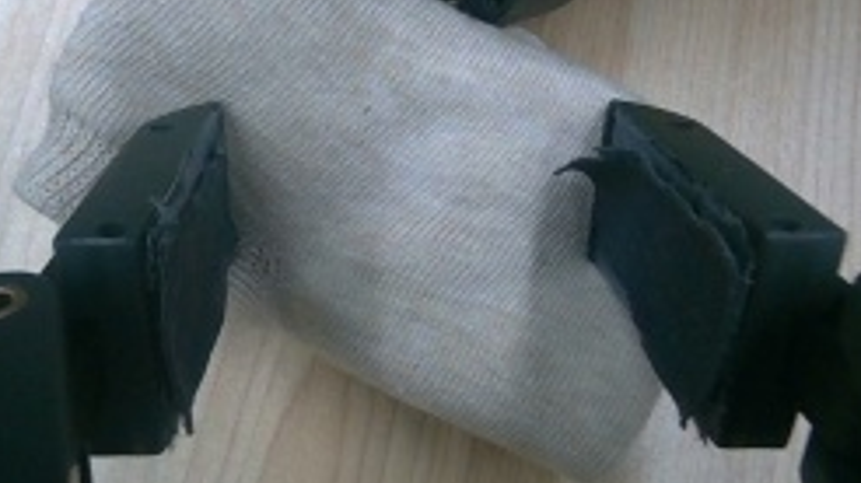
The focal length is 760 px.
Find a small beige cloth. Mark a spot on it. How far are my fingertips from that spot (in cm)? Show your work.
Where the fingertips would meet: pixel (428, 189), depth ≈ 11.2 cm
Small beige cloth: pixel (407, 117), depth ≈ 9.4 cm
Forward = object depth - fingertip depth = 9.4 - 11.2 = -1.8 cm
Right of the fingertips ≈ -0.4 cm
Down from the fingertips ≈ -0.9 cm
Total distance = sqrt(forward^2 + right^2 + down^2) = sqrt((-1.8)^2 + (-0.4)^2 + (-0.9)^2) = 2.1 cm
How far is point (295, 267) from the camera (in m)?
0.096
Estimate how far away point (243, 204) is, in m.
0.098
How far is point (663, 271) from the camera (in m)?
0.081
